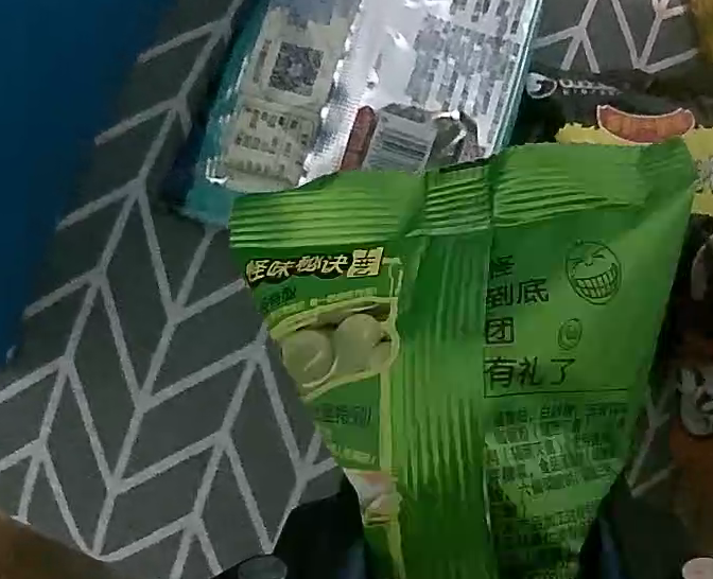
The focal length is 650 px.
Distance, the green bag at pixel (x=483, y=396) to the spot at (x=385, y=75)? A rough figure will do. about 122 mm
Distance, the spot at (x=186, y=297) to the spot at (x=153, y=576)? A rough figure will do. about 89 mm
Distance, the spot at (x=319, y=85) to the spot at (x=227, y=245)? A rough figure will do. about 54 mm
